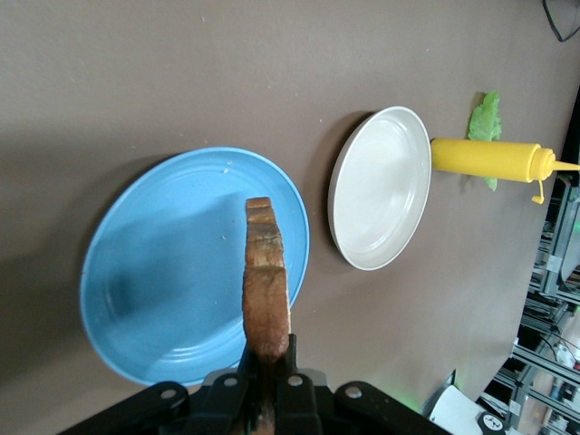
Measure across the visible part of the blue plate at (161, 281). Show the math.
Real span ≈ 19.6 cm
Edges: (104, 360), (280, 170)
Apparent span = √((280 - 104)² + (360 - 170)²) = 259 px
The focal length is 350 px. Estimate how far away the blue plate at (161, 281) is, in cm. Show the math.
Depth = focal length × real span / apparent span = 350 × 19.6 / 259 = 26.5 cm
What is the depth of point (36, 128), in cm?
20.5
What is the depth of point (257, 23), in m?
0.29
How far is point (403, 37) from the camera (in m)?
0.42
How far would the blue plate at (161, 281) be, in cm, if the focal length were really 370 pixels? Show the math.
Depth = focal length × real span / apparent span = 370 × 19.6 / 259 = 28.0 cm
